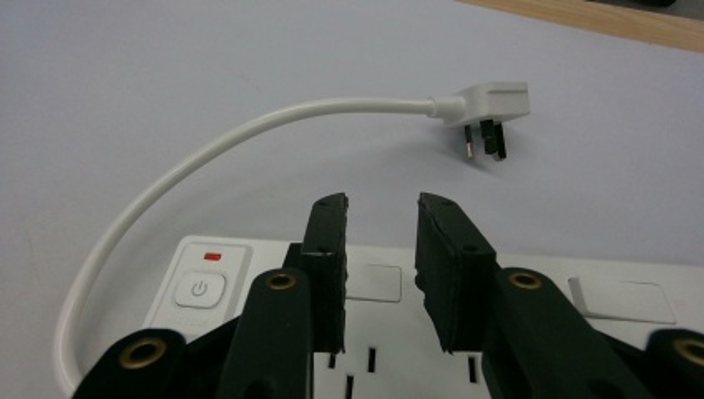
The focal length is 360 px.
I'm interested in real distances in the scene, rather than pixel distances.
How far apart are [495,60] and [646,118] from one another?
9.7cm

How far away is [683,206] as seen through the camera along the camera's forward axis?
16.9 centimetres

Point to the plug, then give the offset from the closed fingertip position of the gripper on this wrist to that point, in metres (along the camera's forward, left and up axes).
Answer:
(485, 108), offset (0.057, -0.054, 0.049)

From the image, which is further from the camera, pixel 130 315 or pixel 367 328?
pixel 130 315

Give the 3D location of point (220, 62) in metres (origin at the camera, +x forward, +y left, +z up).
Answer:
(0.275, 0.100, 0.104)

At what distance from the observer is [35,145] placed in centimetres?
22.9

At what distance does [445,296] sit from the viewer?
78 mm

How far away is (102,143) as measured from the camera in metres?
0.226

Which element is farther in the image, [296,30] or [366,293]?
[296,30]

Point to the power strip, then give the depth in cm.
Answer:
[631, 288], 12.2 cm

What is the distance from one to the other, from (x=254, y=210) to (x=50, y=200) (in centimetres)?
11.9

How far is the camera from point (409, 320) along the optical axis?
121mm

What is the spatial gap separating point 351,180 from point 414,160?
3.7 centimetres

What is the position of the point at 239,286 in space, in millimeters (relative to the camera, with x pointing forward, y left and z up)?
(132, 41, -32)

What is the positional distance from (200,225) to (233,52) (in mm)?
164

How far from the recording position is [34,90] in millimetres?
269

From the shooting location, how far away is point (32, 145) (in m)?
0.229

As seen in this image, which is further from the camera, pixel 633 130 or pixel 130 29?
pixel 130 29

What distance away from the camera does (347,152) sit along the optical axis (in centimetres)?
20.6
